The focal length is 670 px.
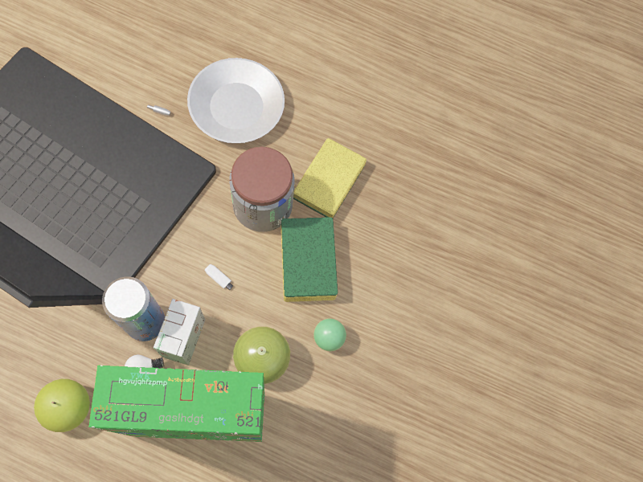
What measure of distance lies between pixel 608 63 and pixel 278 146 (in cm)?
55.0

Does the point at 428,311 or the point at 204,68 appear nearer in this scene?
the point at 428,311

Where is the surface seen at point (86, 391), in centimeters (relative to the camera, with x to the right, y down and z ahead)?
(-29.0, 18.6, 83.2)

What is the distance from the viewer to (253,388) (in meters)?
0.661

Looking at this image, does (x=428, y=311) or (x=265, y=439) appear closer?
(x=265, y=439)

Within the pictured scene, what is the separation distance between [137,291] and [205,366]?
16.5 cm

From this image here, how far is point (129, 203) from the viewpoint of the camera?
0.931 metres

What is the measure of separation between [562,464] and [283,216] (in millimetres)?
489

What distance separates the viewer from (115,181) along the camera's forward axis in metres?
0.939

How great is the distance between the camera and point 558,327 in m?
0.933

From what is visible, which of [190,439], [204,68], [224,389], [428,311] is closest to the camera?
[224,389]

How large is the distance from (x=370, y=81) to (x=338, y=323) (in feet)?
1.282

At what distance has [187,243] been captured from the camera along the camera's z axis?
932 mm

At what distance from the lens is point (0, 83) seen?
3.198 ft

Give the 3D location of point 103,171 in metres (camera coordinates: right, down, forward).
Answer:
(-0.306, -0.097, 0.943)

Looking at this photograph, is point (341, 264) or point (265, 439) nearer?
point (265, 439)

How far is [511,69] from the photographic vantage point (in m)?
1.062

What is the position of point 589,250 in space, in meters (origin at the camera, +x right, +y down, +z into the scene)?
(0.388, 0.013, 0.974)

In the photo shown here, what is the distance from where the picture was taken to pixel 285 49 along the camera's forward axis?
1.042 metres

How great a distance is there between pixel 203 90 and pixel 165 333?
381 mm

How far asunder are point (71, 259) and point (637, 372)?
78.3 centimetres

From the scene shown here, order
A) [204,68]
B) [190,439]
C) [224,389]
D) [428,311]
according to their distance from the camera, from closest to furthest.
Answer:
[224,389], [190,439], [428,311], [204,68]

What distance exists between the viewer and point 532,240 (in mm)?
972
